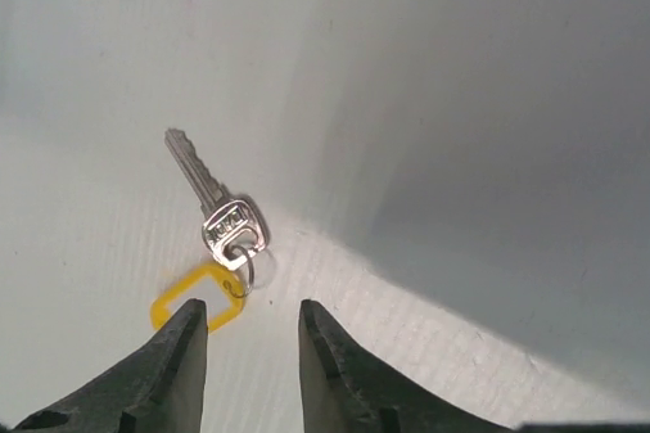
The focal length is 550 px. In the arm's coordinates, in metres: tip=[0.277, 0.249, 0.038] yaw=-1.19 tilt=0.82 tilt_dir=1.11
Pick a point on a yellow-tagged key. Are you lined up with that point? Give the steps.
Yellow-tagged key: pixel (213, 284)
Spot straight below the gripper: (311, 273)
Error right in the image ~ -0.038 m
Error up in the image ~ -0.013 m
Image right, in the arm's axes = (cos(yaw), sin(yaw)) = (cos(-1.19), sin(-1.19)) = (0.372, -0.928)
Image up, in the arm's axes = (-sin(yaw), cos(yaw)) = (0.928, 0.372)
Move = error right * image right + error up * image up = -0.038 * (0.372, -0.928) + (-0.013) * (0.928, 0.372) = (-0.026, 0.030) m
Goal = tip + move = (0.277, 0.249) + (-0.026, 0.030) = (0.251, 0.279) m
Length of the move = sqrt((-0.026)**2 + 0.030**2) = 0.040 m
Lined up (within 0.02 m)? 0.040 >= 0.02, so no
